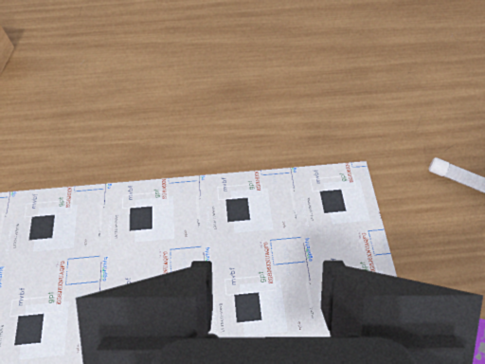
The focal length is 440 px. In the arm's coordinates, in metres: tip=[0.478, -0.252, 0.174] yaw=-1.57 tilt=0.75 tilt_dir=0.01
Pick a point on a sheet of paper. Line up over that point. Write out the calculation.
Sheet of paper: pixel (176, 227)
Where the gripper would land, going straight down: (257, 335)
Error right in the image ≈ -0.053 m
Error up in the image ≈ 0.070 m
Image right, in the arm's axes = (cos(yaw), sin(yaw)) = (cos(-1.57), sin(-1.57)) = (0.001, -1.000)
Image up, in the arm's axes = (-sin(yaw), cos(yaw)) = (1.000, 0.001)
Move = error right * image right + error up * image up = -0.053 * (0.001, -1.000) + 0.070 * (1.000, 0.001) = (0.070, 0.053) m
New position = tip + move = (0.478, -0.252) + (0.070, 0.053) = (0.548, -0.199) m
Distance to move = sqrt(0.070^2 + 0.053^2) = 0.088 m
Lined up to begin with (within 0.02 m)? 0.088 >= 0.02, so no
